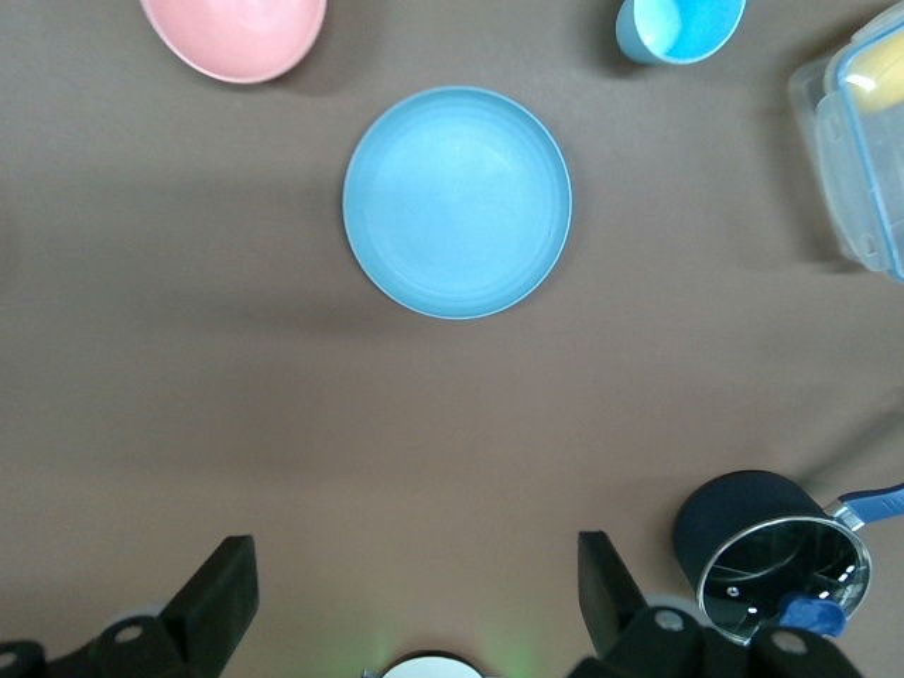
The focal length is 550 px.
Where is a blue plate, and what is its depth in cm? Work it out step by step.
Pixel: (456, 201)
Opposite edges: (457, 88), (457, 318)
Size in pixels = 318 - 88 = 230 px
Actual size ≈ 19.9 cm
Distance from the camera = focal length * actual size / size in pixels = 550 * 19.9 / 230 = 47.6 cm
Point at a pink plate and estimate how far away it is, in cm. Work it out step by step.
Pixel: (236, 41)
Opposite edges: (164, 41), (314, 41)
Size in pixels = 314 - 164 = 150 px
Actual size ≈ 11.0 cm
Distance from the camera = focal length * actual size / size in pixels = 550 * 11.0 / 150 = 40.3 cm
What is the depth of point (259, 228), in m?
0.499
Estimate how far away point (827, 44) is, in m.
0.449
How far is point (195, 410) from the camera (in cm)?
55.9
